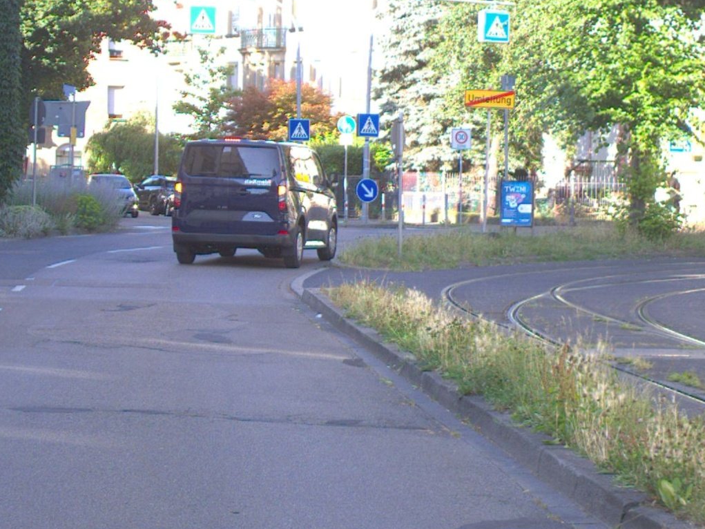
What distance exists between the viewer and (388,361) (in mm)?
20283

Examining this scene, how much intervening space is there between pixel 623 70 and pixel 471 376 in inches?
1249

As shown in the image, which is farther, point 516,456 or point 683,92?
point 683,92

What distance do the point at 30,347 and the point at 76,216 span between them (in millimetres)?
30200

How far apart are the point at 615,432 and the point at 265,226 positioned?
23.9 metres

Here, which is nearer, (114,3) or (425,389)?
(425,389)

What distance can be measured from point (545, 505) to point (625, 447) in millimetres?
484

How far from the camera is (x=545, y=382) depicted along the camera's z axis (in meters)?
14.7

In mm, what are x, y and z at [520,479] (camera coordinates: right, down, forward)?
(891, 1130, 12585)

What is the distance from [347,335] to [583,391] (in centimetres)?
1045

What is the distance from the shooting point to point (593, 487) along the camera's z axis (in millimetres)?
11524

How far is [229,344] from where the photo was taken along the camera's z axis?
70.0 feet

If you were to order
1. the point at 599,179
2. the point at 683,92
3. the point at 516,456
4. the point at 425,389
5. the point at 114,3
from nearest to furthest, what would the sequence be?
1. the point at 516,456
2. the point at 425,389
3. the point at 683,92
4. the point at 114,3
5. the point at 599,179

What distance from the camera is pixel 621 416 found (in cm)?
1312

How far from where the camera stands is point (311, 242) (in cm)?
3660

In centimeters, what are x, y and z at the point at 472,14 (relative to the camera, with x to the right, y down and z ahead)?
(373, -775, 7359)

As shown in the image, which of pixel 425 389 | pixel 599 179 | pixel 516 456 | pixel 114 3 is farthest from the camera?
pixel 599 179

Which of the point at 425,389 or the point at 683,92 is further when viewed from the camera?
the point at 683,92

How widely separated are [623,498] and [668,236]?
126 feet

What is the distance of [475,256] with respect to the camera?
40.9 m

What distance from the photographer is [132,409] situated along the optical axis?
15.3 m

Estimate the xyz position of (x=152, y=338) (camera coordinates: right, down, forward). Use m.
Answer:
(-1.83, 0.67, 21.66)

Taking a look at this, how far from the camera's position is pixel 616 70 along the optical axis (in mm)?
48565
